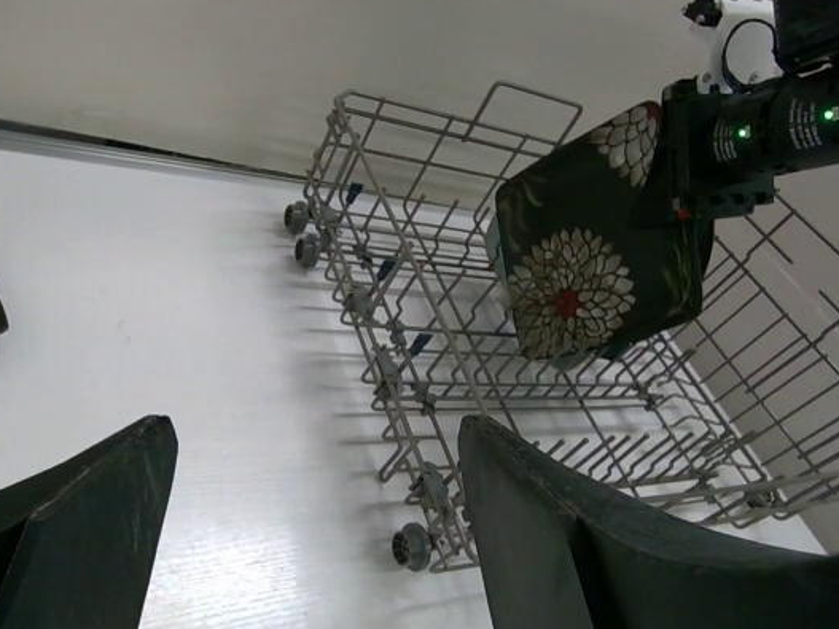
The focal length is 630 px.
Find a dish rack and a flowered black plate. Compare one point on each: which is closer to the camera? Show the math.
Dish rack: at (714, 421), depth ≈ 73.6 cm
Flowered black plate: at (591, 249), depth ≈ 55.2 cm
Compare the depths: 55.2 < 73.6
Closer to the camera: flowered black plate
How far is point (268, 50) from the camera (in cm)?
64.6
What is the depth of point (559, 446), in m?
0.634
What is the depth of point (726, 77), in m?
0.420
